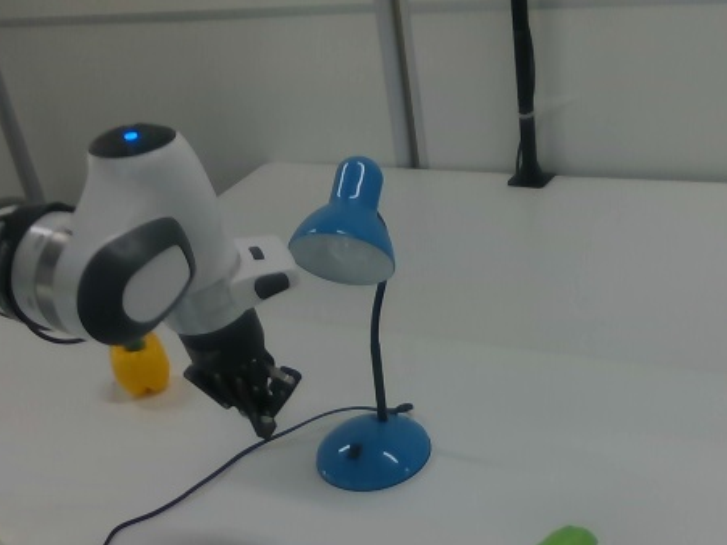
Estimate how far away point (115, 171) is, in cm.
75.0
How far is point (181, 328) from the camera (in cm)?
86.7
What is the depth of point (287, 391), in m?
0.94
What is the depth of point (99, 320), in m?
0.74
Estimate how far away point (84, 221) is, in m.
0.75
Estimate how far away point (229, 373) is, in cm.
95.1
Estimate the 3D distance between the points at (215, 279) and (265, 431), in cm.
22.1
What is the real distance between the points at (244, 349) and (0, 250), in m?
0.23
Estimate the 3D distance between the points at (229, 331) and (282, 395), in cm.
9.3
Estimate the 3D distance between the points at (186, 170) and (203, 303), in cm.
12.1
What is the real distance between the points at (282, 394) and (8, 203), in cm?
29.4
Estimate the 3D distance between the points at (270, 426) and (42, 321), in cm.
28.9
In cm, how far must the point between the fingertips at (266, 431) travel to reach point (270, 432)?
1.5
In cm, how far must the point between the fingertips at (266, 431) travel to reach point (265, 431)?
1.6
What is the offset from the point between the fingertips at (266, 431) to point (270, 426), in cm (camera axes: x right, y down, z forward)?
0.7, -0.6, -2.2
